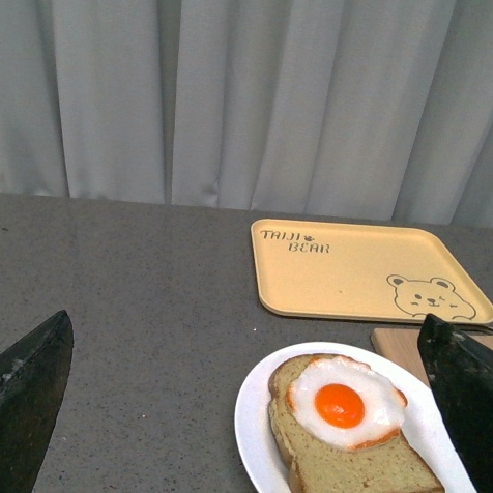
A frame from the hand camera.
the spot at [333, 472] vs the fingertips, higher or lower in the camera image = lower
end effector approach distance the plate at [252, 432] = 14.7 centimetres
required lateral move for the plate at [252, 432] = right
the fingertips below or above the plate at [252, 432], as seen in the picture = above
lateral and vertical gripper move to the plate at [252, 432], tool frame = right 3.1 centimetres and down 24.3 centimetres
